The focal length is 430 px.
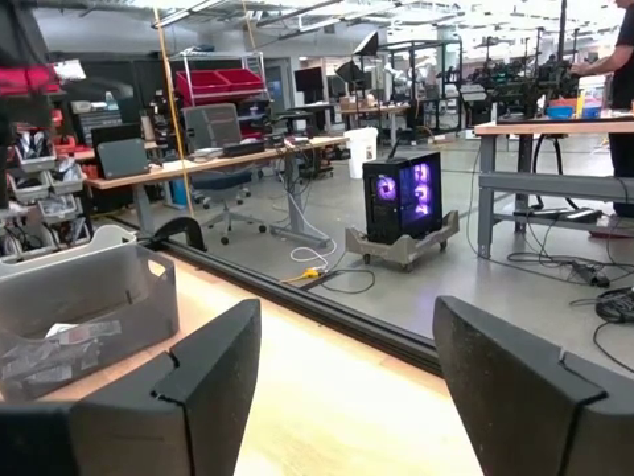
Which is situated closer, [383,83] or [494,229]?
[494,229]

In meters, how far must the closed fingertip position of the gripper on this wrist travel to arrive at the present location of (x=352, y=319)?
0.364

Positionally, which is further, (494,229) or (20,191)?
(494,229)

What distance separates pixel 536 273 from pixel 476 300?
466 mm

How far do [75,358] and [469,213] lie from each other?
3.115 meters

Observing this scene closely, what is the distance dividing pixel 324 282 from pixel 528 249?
48.74 inches

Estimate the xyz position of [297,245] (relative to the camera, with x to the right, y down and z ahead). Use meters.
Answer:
(-0.135, 0.051, 2.991)

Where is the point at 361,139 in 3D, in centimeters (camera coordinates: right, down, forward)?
(42.3, -94.6, 413.9)

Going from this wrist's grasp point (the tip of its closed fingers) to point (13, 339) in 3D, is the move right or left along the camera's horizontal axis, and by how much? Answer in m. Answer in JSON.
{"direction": "left", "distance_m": 0.299}

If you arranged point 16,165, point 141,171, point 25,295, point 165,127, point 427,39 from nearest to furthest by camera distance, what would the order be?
point 25,295 < point 16,165 < point 141,171 < point 165,127 < point 427,39

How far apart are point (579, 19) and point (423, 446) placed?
349.9 cm

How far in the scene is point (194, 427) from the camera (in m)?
0.061

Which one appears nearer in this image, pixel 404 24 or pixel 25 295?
pixel 25 295

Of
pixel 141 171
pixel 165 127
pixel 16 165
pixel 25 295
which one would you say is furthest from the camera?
pixel 165 127

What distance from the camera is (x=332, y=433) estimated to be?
0.327 metres

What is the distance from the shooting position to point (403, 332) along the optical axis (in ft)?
1.401

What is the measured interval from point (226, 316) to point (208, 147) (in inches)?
115.11

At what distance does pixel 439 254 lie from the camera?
2603 mm

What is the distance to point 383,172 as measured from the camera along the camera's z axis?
7.998ft

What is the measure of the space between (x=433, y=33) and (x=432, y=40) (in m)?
0.074

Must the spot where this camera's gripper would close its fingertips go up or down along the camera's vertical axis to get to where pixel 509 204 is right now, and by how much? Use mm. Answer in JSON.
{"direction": "up", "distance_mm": 242}

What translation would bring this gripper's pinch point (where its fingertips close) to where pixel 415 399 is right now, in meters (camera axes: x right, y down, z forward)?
(0.073, 0.113, 0.242)

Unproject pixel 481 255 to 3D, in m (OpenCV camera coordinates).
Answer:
(0.954, 0.104, 2.511)

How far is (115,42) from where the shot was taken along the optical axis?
4519mm

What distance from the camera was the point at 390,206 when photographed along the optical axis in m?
2.469

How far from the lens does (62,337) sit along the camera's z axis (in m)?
0.424

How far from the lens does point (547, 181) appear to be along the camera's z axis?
5.865ft
